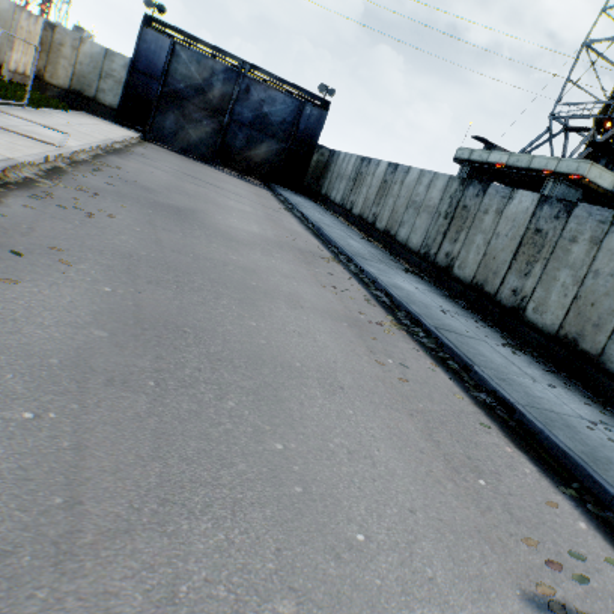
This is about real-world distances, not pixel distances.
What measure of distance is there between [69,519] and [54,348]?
1.93m

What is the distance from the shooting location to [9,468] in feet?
9.68

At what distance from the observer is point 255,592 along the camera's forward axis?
2.62 m

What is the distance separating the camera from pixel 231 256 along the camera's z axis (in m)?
9.50

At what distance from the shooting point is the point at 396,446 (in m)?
4.59

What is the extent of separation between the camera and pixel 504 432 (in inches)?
229

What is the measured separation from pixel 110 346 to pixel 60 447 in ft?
4.96

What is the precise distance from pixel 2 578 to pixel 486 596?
2.70 m

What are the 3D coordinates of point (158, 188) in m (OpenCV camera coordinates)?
(-3.95, -3.27, 13.97)

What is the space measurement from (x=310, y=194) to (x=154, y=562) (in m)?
30.9

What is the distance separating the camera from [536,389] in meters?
7.47

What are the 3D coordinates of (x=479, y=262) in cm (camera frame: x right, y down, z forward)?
(487, -125, 1291)

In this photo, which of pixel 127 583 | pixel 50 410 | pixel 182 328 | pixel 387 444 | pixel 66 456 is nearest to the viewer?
pixel 127 583

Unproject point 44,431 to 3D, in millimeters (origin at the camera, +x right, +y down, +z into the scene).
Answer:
(-1614, 777, 3324)

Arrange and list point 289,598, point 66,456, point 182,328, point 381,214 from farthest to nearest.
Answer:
point 381,214, point 182,328, point 66,456, point 289,598

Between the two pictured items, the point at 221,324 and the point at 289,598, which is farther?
the point at 221,324

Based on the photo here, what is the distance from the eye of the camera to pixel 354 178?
25279 mm

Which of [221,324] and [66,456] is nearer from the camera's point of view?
[66,456]

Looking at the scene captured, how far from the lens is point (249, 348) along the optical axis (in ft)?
18.5

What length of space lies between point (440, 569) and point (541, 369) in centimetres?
686

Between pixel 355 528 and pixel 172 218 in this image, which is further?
pixel 172 218

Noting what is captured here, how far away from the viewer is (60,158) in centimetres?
1245

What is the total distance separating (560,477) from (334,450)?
9.38ft
